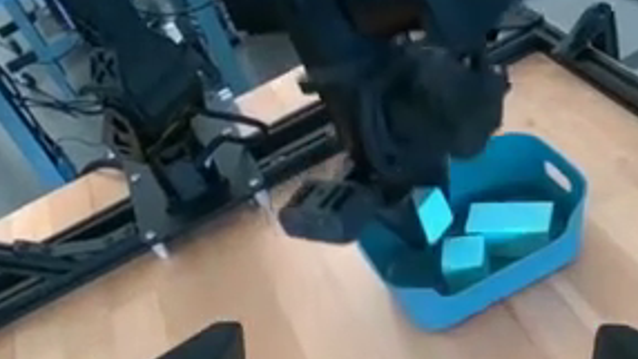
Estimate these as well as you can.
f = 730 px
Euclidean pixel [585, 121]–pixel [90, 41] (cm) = 42
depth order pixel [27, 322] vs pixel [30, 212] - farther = pixel [30, 212]
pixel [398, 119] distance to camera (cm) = 43
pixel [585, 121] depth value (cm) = 61
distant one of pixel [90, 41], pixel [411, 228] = pixel [90, 41]
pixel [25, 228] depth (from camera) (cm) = 78
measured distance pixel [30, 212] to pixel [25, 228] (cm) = 3
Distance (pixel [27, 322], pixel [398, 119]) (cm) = 43
